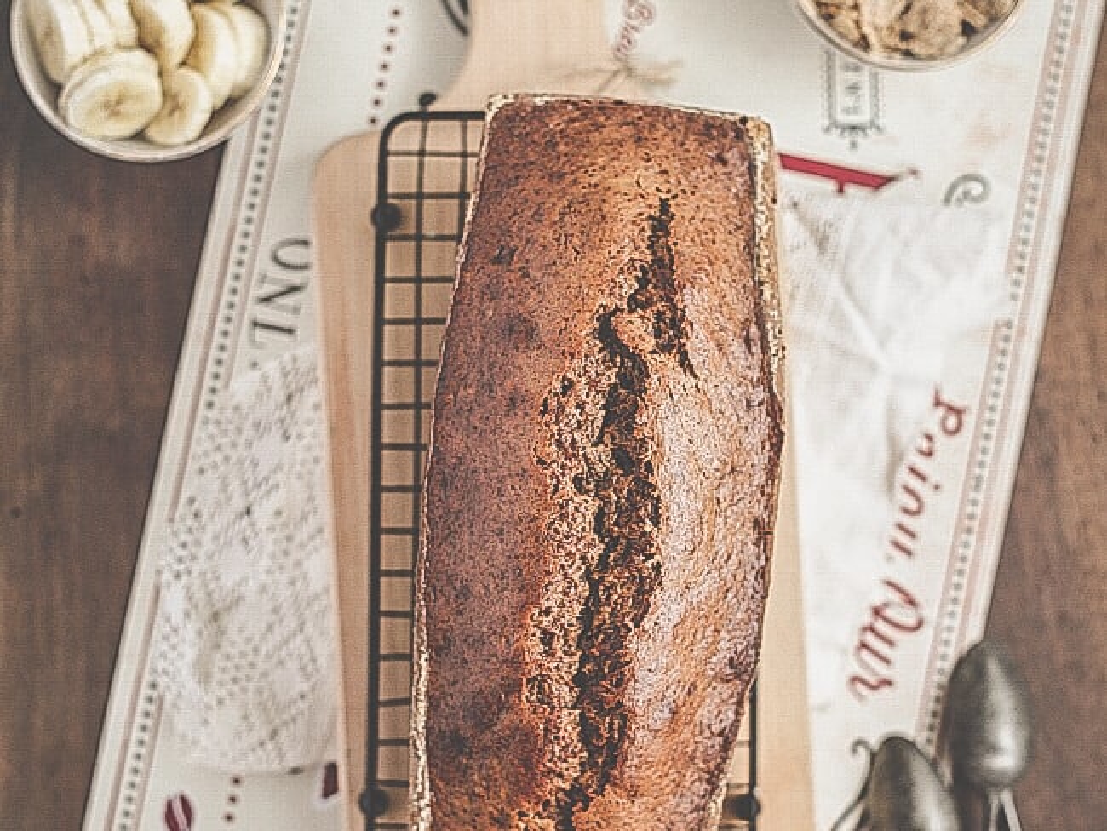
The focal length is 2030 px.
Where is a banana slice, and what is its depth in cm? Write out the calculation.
Position in the image: (113, 94)
Opposite edges: (62, 116), (157, 74)
Apparent size = √((157 - 62)² + (116 - 74)²) = 104 px
Real size ≈ 3.4 cm
Distance = focal length × real size / apparent size = 2030 × 3.4 / 104 = 66.4 cm
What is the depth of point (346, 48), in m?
0.721
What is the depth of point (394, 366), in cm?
68.0
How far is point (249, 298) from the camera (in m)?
0.720
